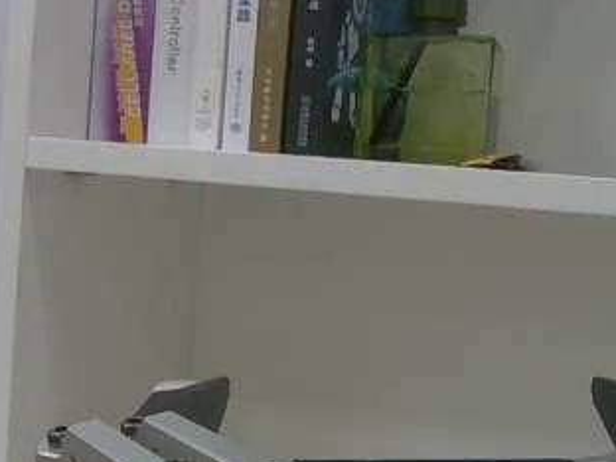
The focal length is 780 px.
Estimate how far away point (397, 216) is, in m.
0.628
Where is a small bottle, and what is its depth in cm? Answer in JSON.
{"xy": [429, 79], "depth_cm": 50.0}
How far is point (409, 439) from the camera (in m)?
0.629
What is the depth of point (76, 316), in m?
0.501
